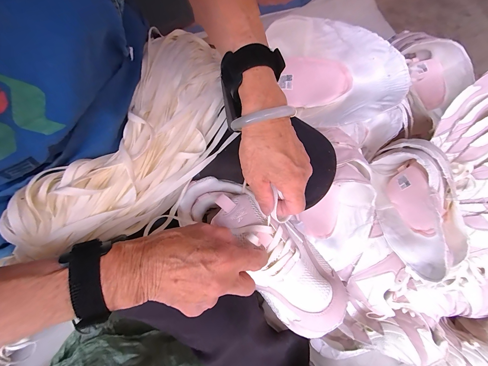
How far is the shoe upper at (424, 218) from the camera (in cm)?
41.8
